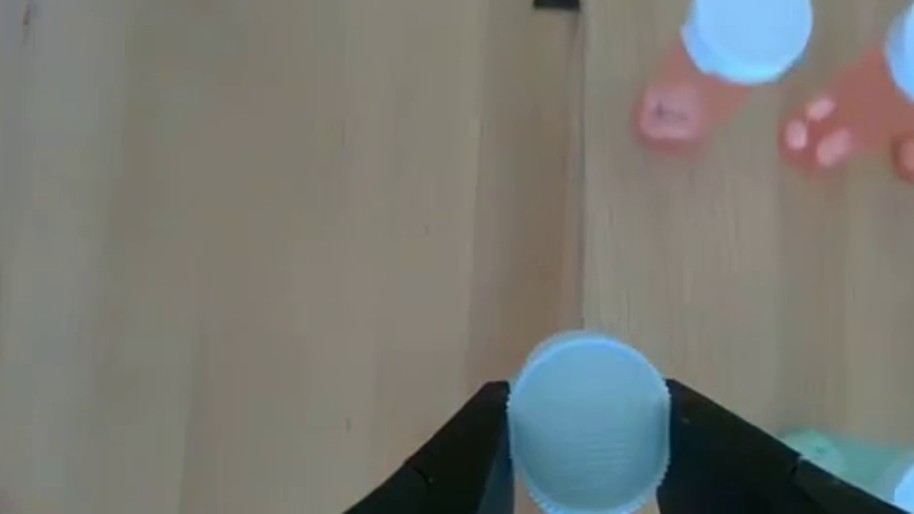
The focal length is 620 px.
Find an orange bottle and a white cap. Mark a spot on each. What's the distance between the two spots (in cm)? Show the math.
Orange bottle: pixel (741, 43), depth ~ 13.6 cm
White cap: pixel (587, 397), depth ~ 8.9 cm
Difference in the image plane ~ 8.2 cm
Depth difference = 13.6 - 8.9 = 4.7 cm
Distance = sqrt(difference in the image plane**2 + depth difference**2) = sqrt(8.2**2 + 4.7**2) = 9.5 cm
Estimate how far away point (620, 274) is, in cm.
19.1
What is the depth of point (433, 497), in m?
0.064
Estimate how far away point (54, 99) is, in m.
0.321
